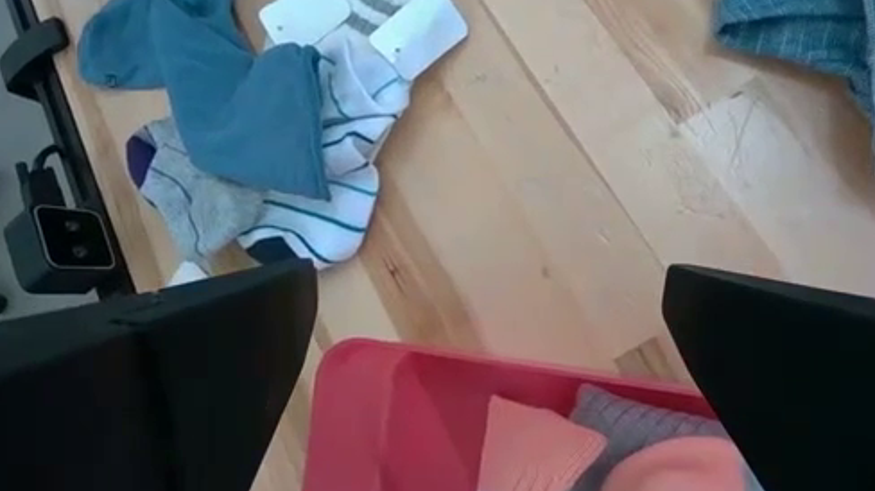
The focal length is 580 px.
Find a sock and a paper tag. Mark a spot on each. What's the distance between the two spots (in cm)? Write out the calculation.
Sock: at (538, 452), depth ≈ 23.0 cm
Paper tag: at (424, 31), depth ≈ 31.5 cm
Offset in the image plane ≈ 19.6 cm
Depth offset = 31.5 − 23.0 = 8.5 cm
Total distance = √(offset in the image plane² + depth offset²) = √(19.6² + 8.5²) = 21.4 cm
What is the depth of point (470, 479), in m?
0.285
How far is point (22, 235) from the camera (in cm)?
32.7
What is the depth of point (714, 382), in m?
0.095
